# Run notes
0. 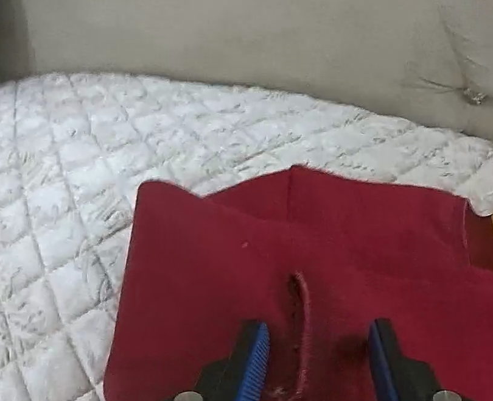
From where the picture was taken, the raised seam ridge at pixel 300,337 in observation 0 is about 11.6 cm away.
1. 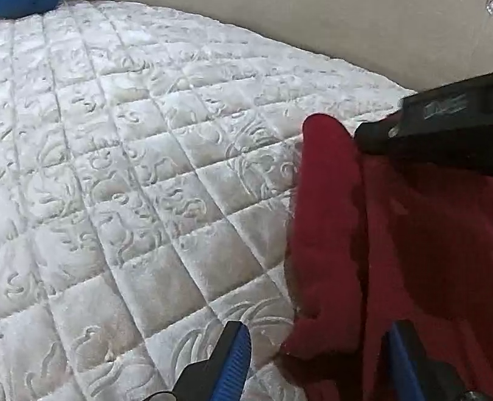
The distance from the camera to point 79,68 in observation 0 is 37.7 cm.
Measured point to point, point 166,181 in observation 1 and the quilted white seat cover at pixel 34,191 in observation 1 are 7.0 cm apart.
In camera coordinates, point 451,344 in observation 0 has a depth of 11.9 cm.
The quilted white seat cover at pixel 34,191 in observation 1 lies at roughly 16.9 cm from the camera.
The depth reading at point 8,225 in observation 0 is 20.2 cm.
